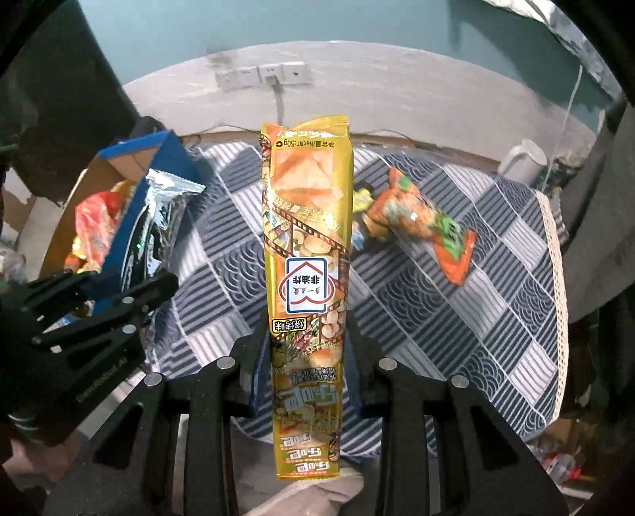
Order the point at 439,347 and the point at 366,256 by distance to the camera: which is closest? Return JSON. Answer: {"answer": "point at 439,347"}
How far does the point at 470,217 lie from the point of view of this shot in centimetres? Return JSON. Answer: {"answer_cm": 30.7}
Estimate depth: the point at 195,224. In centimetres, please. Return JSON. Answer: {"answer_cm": 33.9}
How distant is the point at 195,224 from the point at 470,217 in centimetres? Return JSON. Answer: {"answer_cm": 41.5}
